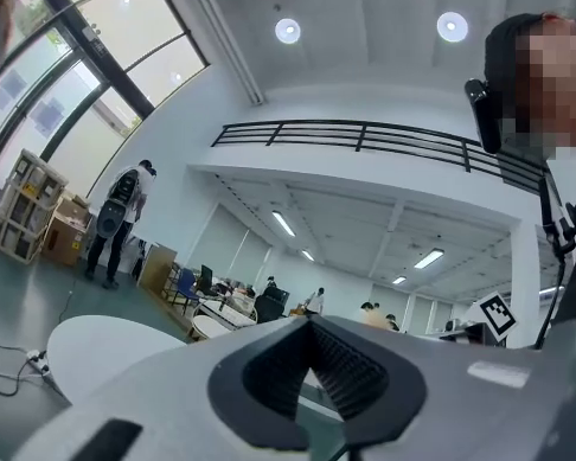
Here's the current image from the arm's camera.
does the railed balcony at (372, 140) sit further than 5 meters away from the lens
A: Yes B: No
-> B
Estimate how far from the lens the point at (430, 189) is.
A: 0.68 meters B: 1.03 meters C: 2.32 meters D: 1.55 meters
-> D
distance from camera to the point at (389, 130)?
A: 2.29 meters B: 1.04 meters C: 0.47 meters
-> A
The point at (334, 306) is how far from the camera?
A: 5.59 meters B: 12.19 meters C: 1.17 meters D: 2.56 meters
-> A
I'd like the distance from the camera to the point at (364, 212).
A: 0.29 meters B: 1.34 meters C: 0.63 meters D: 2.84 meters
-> D
